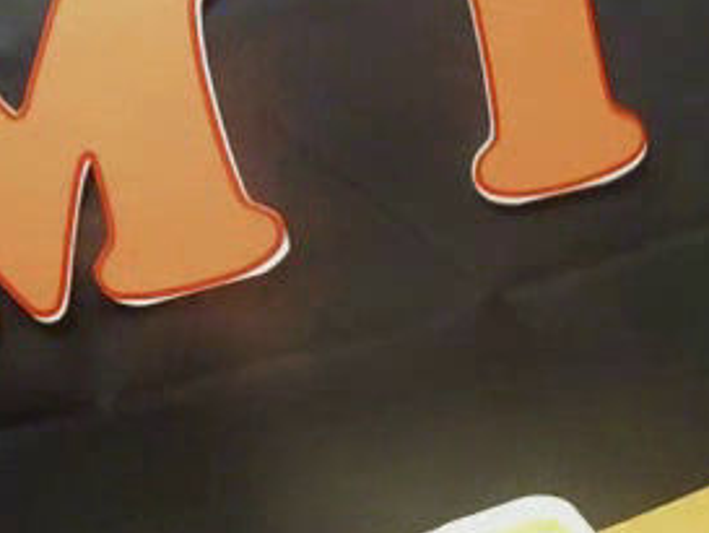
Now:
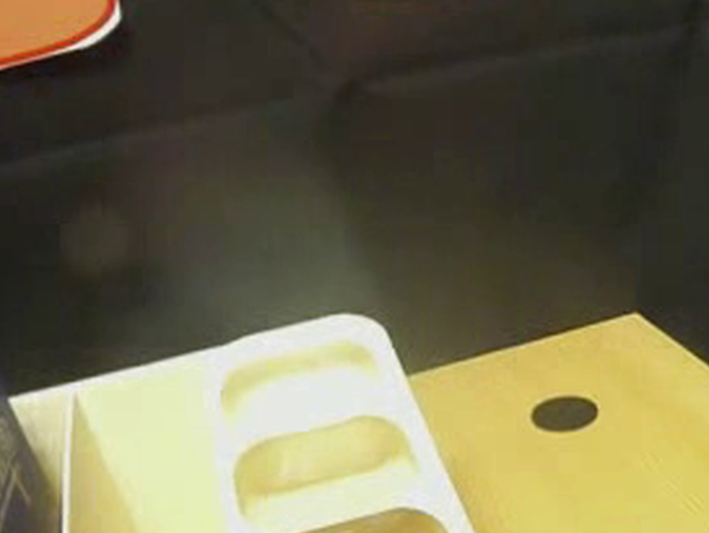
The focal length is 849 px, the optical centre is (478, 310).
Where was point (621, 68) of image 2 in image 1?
out of view
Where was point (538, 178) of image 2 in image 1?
[658, 357]
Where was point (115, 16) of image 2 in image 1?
[284, 246]
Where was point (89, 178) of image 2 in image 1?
[266, 388]
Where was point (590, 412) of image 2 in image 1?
out of view
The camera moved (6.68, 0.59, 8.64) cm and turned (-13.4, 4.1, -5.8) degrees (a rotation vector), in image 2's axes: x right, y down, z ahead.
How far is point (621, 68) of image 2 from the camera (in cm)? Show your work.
Same point in image 1: out of view, so can't triangulate
Depth by eye ≈ 68.3 cm
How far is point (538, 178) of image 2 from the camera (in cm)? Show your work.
Same point in image 1: (658, 357)
Lens distortion: too large to triangulate
Depth by eye ≈ 71.1 cm
